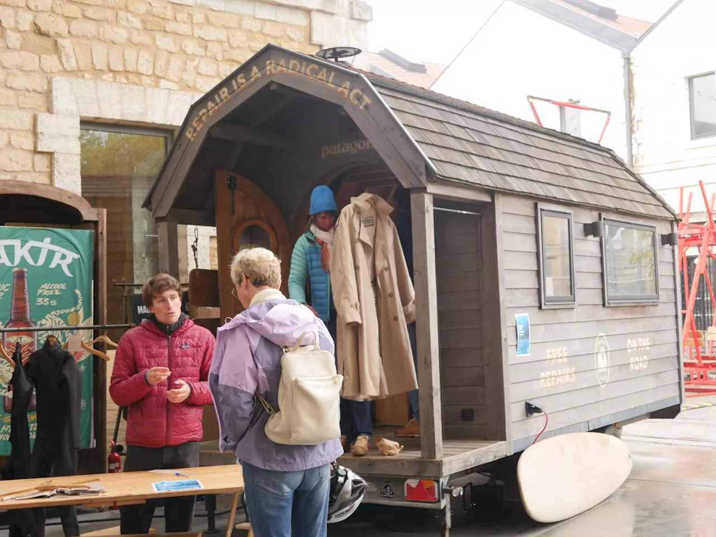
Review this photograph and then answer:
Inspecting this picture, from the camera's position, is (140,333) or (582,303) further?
(582,303)

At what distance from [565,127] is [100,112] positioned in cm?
1614

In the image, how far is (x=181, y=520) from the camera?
5160 mm

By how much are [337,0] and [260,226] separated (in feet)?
13.9

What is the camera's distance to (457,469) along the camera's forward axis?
5730 millimetres

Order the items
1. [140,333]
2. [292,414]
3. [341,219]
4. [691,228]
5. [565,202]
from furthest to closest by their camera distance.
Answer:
[691,228], [565,202], [341,219], [140,333], [292,414]

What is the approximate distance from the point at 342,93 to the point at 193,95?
3.91 meters

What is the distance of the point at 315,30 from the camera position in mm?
10586

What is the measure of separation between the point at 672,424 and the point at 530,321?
19.2 ft

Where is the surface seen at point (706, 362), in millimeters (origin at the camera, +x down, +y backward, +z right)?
(1589, -15266, 5904)

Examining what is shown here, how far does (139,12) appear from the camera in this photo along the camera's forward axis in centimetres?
929

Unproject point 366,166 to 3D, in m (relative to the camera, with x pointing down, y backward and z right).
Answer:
(-0.86, -7.60, 0.07)

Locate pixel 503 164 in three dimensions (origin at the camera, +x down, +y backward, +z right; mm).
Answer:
(-791, -6828, 1105)

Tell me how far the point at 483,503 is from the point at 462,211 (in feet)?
7.39

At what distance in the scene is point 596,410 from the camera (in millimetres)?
7684

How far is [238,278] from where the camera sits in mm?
3994

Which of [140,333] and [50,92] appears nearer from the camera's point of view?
[140,333]

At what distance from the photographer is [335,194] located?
768 cm

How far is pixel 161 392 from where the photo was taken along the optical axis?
16.7 ft

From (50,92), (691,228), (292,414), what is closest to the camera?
(292,414)

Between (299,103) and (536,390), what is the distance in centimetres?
306

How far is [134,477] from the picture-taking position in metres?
4.70

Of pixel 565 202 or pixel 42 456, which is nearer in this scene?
pixel 42 456
